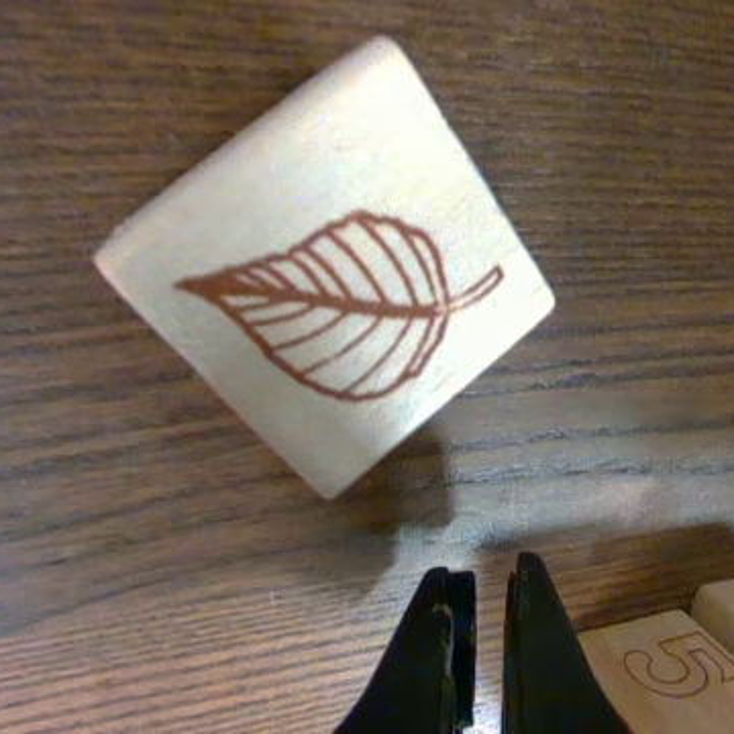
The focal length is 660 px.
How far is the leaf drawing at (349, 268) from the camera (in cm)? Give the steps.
Real size ≈ 1.7 cm
Opposite edges: (274, 364), (390, 217)
Apparent size = √((390 − 274)² + (364 − 217)²) = 187 px
Distance = focal length × real size / apparent size = 660 × 1.7 / 187 = 6.0 cm
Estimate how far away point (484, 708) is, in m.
0.121
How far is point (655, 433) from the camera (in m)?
0.119
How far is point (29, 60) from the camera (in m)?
0.072
